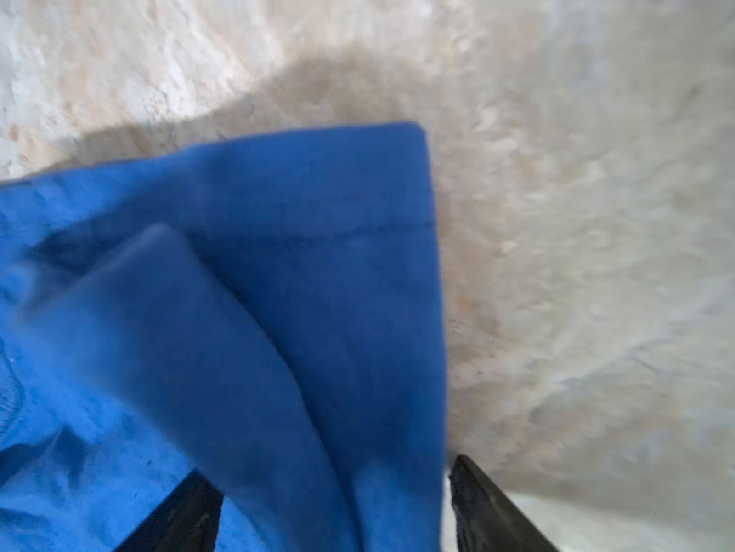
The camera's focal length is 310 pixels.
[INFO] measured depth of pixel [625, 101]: 7.0 centimetres
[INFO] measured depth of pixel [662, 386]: 8.3 centimetres
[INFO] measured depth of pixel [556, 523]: 9.9 centimetres
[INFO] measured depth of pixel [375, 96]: 7.5 centimetres
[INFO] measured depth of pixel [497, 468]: 9.7 centimetres
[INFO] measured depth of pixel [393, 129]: 7.5 centimetres
